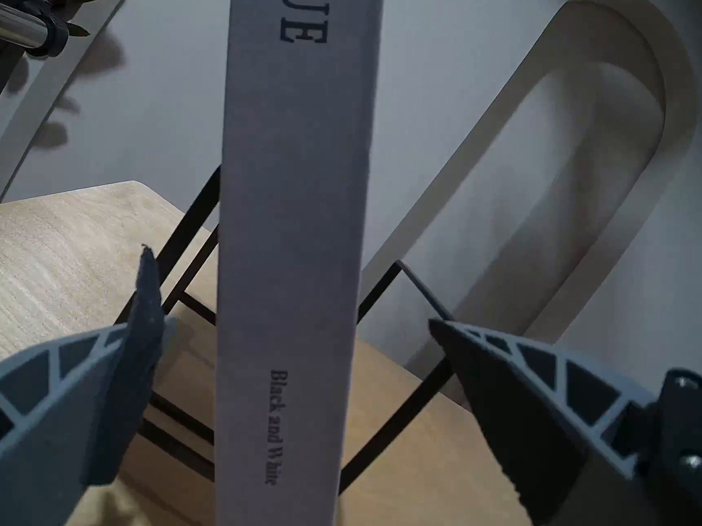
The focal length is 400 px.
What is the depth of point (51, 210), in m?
0.30
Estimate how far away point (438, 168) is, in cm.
132.3
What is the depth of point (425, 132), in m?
1.31
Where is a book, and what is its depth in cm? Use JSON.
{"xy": [300, 170], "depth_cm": 9.8}
